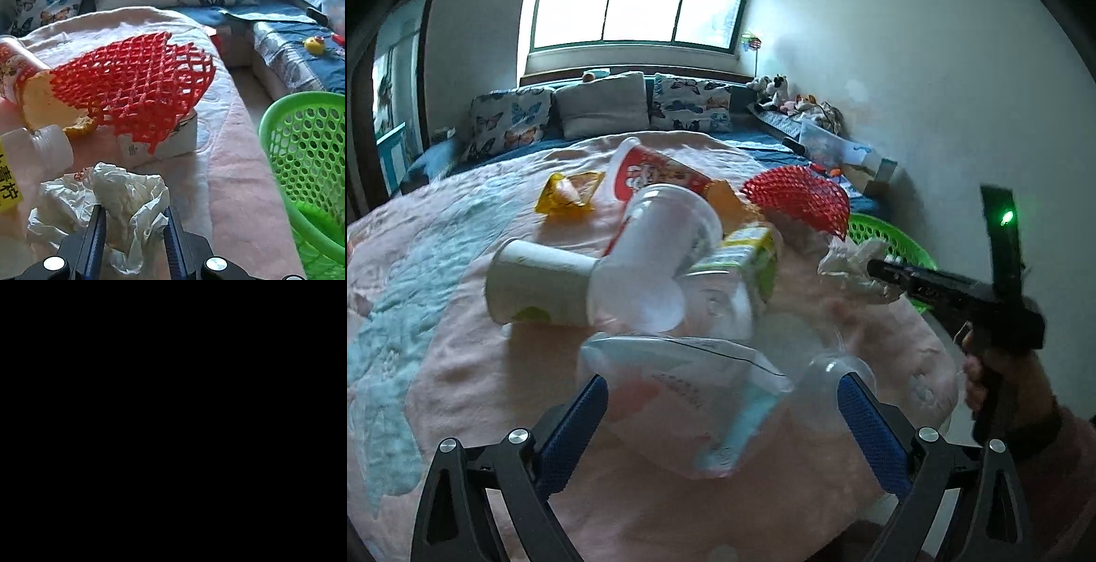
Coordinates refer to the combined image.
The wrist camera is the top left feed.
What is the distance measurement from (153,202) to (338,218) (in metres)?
0.459

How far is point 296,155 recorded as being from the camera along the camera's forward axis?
0.400 metres

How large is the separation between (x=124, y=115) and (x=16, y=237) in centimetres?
12.7

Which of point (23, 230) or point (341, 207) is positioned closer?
point (23, 230)

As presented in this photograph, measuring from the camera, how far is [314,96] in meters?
0.344

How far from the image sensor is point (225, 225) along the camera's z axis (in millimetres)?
178

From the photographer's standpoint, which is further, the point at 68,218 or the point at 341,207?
the point at 341,207

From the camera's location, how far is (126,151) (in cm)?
20.7

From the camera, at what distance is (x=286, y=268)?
0.488 feet

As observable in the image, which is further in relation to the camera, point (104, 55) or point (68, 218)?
point (104, 55)

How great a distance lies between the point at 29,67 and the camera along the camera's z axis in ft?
0.842

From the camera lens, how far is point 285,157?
15.28 inches

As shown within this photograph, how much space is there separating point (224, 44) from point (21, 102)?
55.43 inches

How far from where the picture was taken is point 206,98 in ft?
0.956

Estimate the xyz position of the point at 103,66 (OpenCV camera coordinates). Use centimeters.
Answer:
(-5.7, -6.3, 21.3)

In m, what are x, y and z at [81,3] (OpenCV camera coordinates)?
(-0.634, -1.028, 1.690)

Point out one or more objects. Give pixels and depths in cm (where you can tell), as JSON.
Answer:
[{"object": "pink quilted cover", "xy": [235, 170], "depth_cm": 21.4}, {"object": "paper cup", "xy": [8, 72], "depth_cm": 25.6}, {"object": "red foam net", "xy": [140, 85]}]

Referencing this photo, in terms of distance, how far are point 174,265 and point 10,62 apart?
0.294m
